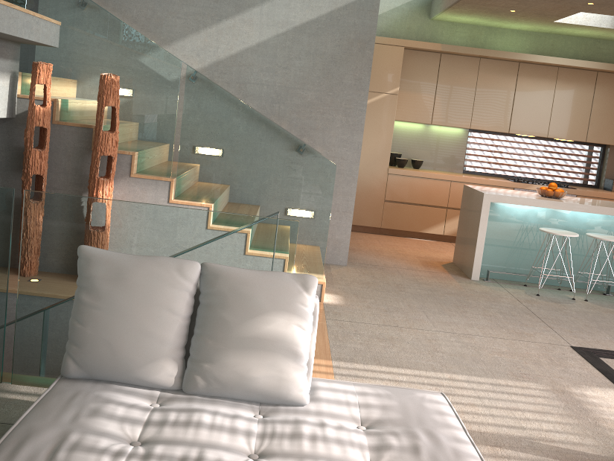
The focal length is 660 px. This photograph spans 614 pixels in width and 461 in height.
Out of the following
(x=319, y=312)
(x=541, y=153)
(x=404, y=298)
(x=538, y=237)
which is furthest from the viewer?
(x=541, y=153)

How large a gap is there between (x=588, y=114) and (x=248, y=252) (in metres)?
7.09

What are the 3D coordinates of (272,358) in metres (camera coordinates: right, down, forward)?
(-0.13, 0.48, 2.50)

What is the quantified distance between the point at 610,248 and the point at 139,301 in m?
5.85

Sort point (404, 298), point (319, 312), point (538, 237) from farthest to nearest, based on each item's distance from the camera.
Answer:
point (538, 237) > point (404, 298) > point (319, 312)

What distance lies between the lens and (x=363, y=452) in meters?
2.27

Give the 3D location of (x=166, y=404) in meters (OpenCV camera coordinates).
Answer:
(-0.52, 0.64, 2.47)

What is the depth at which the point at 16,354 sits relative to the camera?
327cm

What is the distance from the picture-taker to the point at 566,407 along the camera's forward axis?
387cm

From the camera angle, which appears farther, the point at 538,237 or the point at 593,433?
the point at 538,237

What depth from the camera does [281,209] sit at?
531cm

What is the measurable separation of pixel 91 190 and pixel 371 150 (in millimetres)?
4447

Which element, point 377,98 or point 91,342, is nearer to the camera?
point 91,342

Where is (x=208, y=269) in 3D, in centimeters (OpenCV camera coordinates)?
(-39, 15, 260)

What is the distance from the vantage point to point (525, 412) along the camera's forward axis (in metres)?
3.74

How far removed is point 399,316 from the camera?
5.25 metres

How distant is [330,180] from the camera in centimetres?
527

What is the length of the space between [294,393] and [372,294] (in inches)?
131

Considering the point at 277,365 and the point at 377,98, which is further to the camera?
the point at 377,98

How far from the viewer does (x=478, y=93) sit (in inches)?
343

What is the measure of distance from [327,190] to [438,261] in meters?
2.69

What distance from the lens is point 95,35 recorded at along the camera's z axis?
5.04 metres

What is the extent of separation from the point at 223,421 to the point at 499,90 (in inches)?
293
